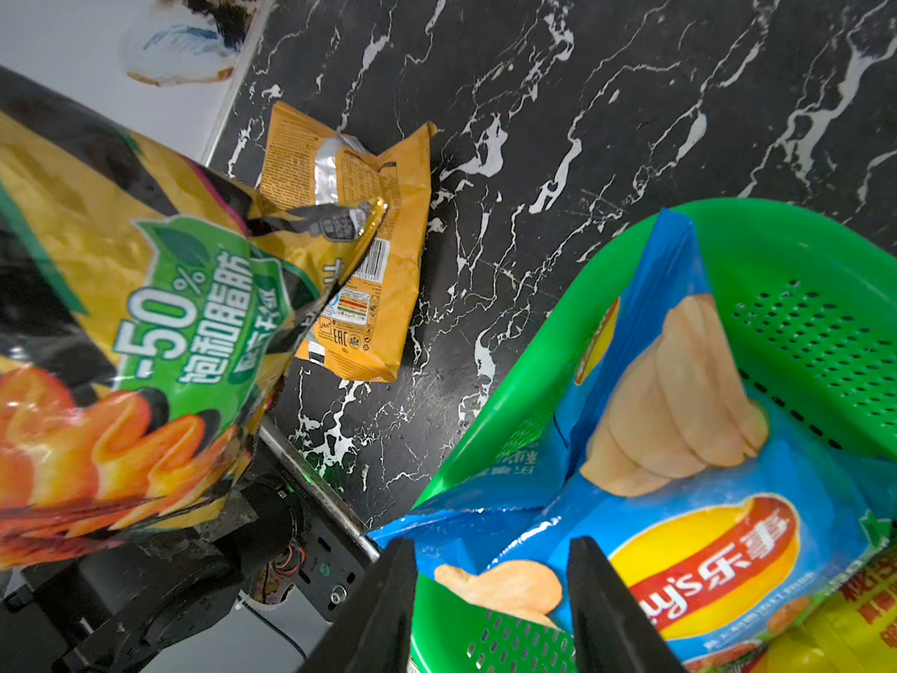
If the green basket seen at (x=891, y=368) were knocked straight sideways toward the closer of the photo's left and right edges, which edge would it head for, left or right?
right

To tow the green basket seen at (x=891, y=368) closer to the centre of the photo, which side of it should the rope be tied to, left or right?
left

